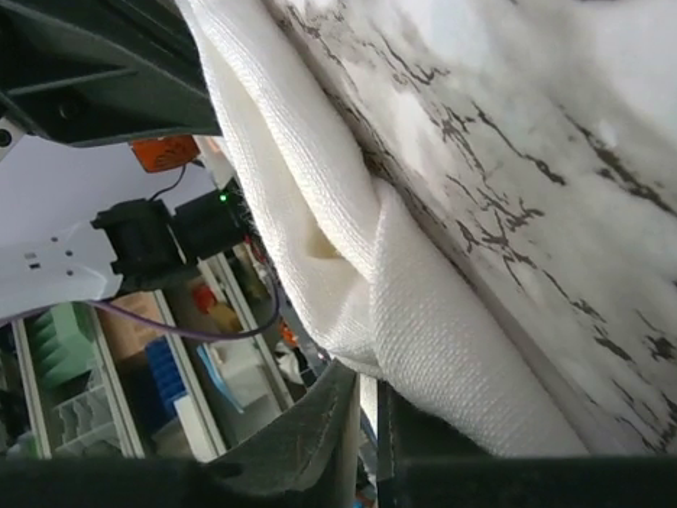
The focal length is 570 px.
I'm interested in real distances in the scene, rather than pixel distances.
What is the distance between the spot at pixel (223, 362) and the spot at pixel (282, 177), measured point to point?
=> about 242.1cm
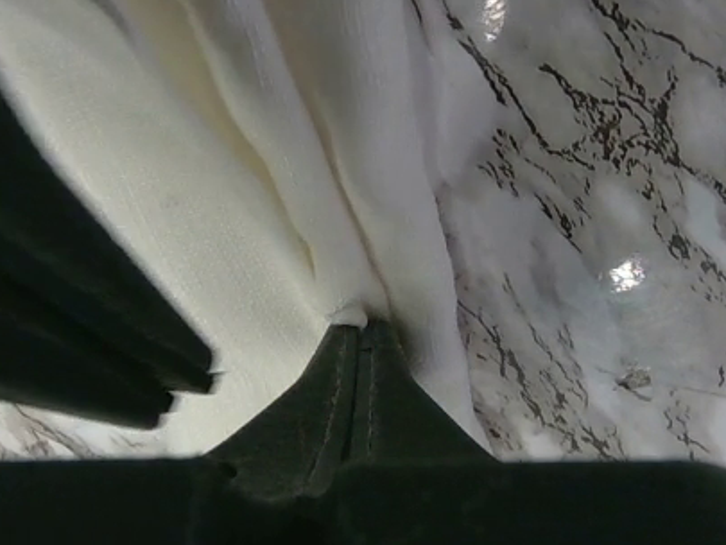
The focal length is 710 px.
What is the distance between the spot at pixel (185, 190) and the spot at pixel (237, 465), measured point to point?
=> about 7.6cm
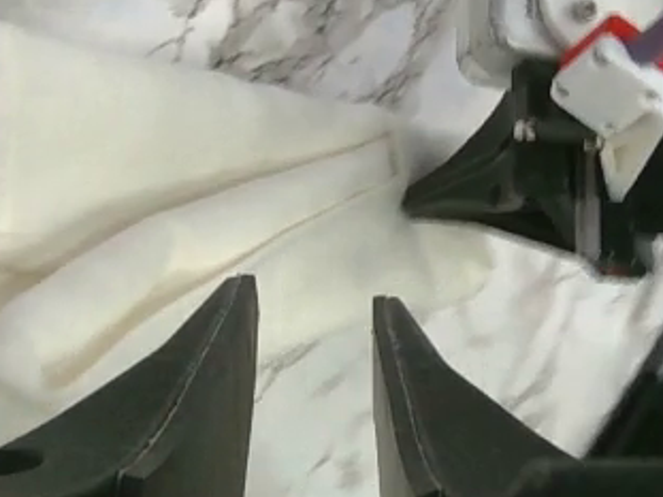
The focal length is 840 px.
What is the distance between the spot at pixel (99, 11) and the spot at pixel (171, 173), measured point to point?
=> about 5.5cm
